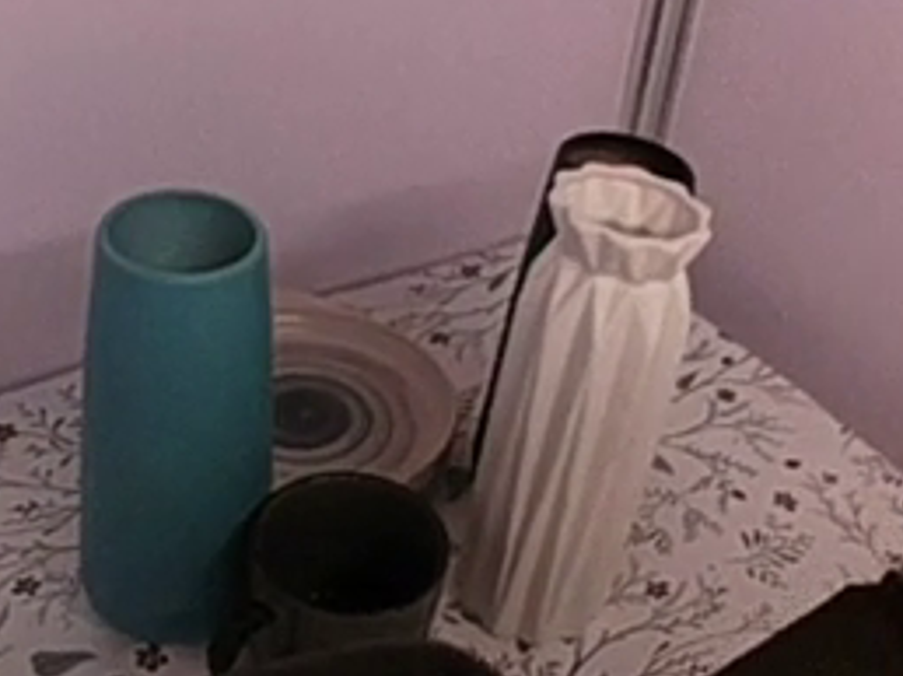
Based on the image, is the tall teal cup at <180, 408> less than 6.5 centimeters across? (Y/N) N
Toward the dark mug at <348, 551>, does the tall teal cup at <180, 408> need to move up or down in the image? down
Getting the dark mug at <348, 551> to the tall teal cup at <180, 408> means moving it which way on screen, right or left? left
